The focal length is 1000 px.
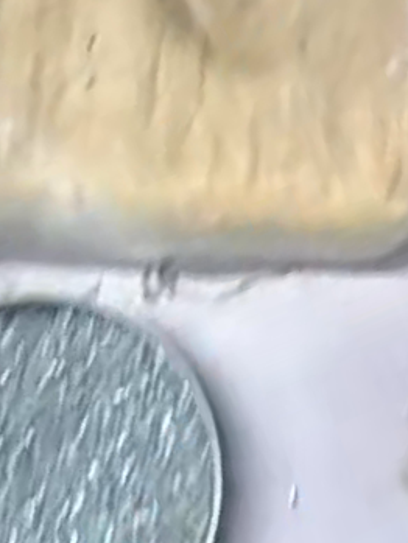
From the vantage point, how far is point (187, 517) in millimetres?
371

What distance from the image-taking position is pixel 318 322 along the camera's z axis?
389mm

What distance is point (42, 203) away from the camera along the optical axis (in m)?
0.377

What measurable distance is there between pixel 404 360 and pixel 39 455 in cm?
14.3

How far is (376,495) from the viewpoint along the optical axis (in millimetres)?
377

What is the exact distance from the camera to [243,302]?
393mm

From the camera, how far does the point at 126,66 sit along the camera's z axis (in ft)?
1.267

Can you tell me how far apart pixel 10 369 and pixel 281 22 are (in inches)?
6.69

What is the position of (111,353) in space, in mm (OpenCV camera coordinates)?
(-35, 31, 389)

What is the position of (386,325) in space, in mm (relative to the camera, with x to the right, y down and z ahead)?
(71, 21, 384)

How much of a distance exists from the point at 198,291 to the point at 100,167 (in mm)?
62

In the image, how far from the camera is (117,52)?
386mm

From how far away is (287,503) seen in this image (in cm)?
38.4

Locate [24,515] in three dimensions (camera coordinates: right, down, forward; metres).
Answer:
(-0.066, 0.091, 0.388)

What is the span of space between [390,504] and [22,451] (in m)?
0.140

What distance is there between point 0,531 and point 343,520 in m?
0.128

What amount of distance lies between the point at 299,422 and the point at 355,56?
142 millimetres

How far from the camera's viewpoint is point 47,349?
0.392 metres
